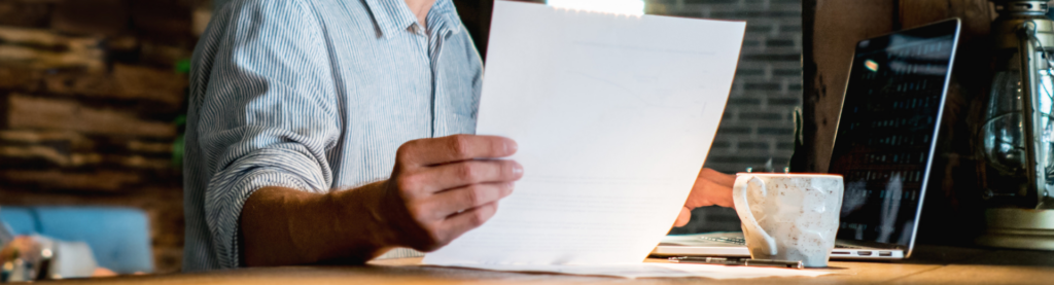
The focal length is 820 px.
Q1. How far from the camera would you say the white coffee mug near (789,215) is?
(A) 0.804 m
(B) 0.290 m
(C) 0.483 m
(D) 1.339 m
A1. A

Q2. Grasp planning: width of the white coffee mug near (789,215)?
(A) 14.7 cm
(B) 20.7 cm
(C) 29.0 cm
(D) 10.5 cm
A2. D

